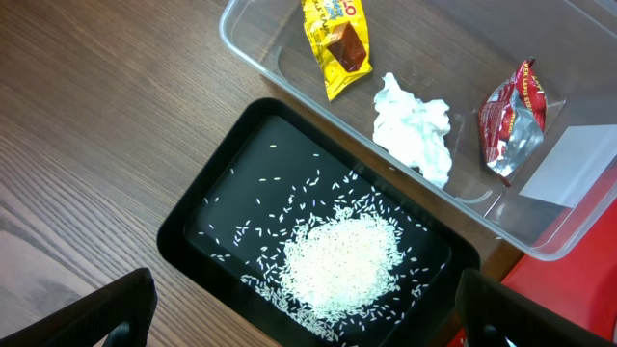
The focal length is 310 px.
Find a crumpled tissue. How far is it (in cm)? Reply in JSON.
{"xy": [415, 125], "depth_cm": 29.5}
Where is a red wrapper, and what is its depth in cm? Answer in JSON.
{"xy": [510, 121], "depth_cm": 27.9}
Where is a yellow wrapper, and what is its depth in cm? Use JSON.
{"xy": [336, 39], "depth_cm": 28.1}
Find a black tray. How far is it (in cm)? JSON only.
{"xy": [193, 208], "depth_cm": 33.2}
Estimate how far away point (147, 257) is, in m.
0.34
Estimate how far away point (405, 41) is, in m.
0.33
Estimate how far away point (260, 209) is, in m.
0.33
